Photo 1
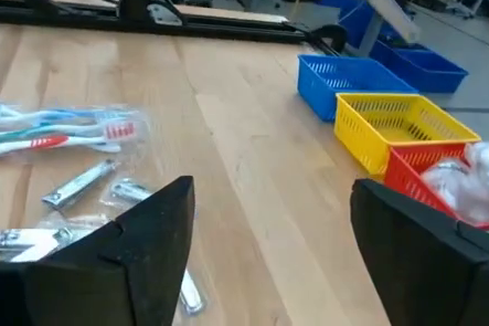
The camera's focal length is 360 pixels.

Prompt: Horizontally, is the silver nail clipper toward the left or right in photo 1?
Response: Left.

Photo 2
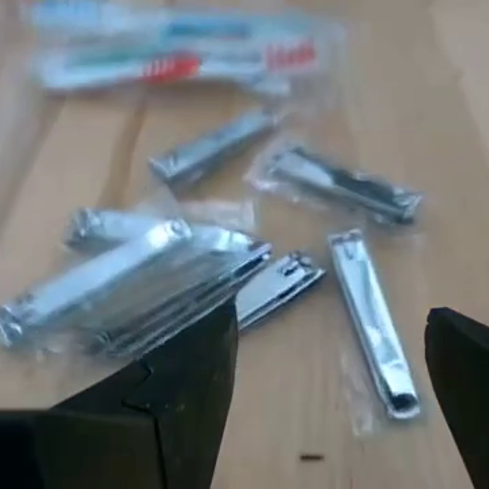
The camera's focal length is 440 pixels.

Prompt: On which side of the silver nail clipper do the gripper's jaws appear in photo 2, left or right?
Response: Left.

